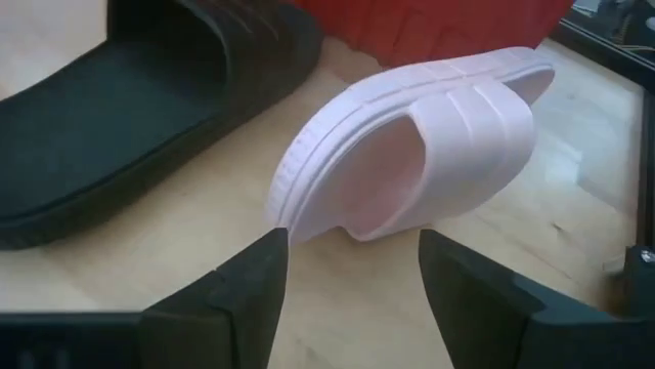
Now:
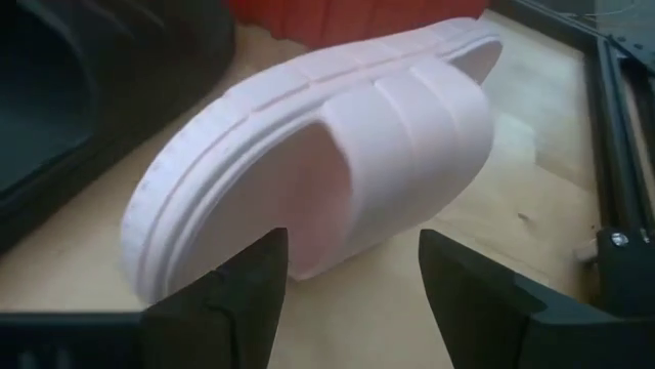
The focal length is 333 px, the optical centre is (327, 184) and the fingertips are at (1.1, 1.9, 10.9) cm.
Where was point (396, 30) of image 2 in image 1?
[461, 54]
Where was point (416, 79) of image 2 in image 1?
[477, 94]
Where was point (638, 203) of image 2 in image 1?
out of view
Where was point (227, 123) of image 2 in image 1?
[347, 110]
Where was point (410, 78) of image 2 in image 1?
[474, 93]
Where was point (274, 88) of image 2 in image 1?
[380, 88]
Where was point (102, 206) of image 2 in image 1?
[215, 164]
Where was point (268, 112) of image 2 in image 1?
[375, 104]
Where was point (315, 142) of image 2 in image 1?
[402, 131]
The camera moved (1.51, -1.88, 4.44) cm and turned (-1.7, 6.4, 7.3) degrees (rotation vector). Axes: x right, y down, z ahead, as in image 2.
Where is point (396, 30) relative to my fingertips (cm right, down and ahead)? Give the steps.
Match in image 1: (461, 54)
Lens distortion: small
With the camera's turn undone = (461, 54) rotated by (1.7, -6.4, -7.3) degrees = (403, 34)
Disparity in x = 403 − 396 = 7 px, too small to triangulate
Estimated depth ≈ 23.7 cm
Right of the camera = (x − centre x) × depth / focal length = (396 − 327) × 23.7 / 333 = 4.9 cm
Down from the camera = (y − centre y) × depth / focal length = (30 − 184) × 23.7 / 333 = -11.0 cm
From the fingertips = (right, down, depth) − fingertips = (4.9, -11.0, 23.7) − (1.1, 1.9, 10.9) = (3.8, -12.9, 12.8) cm
If I closed now, would that point be between the fingertips? no
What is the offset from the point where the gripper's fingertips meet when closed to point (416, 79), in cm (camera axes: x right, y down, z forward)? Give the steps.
Match in image 1: (477, 94)
Lens distortion: small
With the camera's turn undone = (477, 94) rotated by (1.7, -6.4, -7.3) degrees = (423, 72)
Disparity in x = 423 − 416 = 7 px, too small to triangulate
Estimated depth ≈ 12.2 cm
Right of the camera = (x − centre x) × depth / focal length = (416 − 327) × 12.2 / 333 = 3.3 cm
Down from the camera = (y − centre y) × depth / focal length = (79 − 184) × 12.2 / 333 = -3.8 cm
From the fingertips = (right, down, depth) − fingertips = (3.3, -3.8, 12.2) − (1.1, 1.9, 10.9) = (2.2, -5.7, 1.3) cm
If I closed now, would that point be between the fingertips? no
